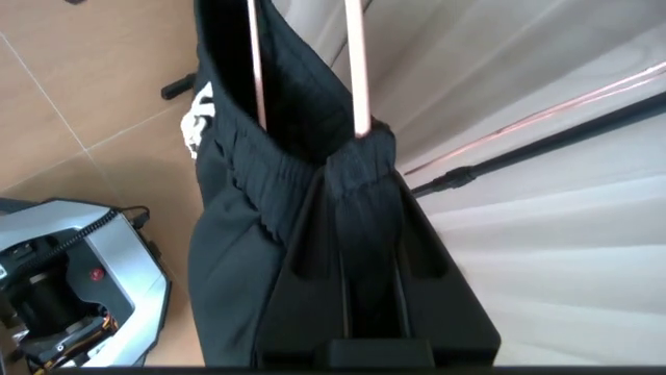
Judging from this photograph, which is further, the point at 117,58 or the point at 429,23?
the point at 117,58

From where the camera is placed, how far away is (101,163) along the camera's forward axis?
3.525 feet

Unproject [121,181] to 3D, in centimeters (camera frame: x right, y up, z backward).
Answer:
(-68.5, 2.2, -108.8)

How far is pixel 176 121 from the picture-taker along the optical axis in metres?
1.188

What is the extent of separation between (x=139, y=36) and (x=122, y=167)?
48.3 centimetres

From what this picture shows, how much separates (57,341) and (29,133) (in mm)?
622

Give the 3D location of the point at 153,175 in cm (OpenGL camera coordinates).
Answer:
(-59.8, 4.4, -112.7)

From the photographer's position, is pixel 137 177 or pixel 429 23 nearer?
pixel 429 23

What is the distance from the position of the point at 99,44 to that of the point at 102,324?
2.995 feet

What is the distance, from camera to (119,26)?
1.164 m

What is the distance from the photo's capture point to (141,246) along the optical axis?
34.78 inches

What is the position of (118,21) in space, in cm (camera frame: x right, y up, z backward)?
(-75.0, 59.3, -116.5)

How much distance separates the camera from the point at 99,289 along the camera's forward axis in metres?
0.858

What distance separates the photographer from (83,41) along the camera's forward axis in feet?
3.648

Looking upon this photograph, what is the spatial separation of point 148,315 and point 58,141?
0.630 m

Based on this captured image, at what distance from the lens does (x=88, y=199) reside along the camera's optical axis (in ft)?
3.429

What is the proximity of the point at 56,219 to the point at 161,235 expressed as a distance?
1.038ft

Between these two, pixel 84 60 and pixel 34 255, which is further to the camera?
pixel 84 60

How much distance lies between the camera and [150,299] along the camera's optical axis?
0.871m

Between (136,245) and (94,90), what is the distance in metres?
0.596

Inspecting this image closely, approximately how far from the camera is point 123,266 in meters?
0.863
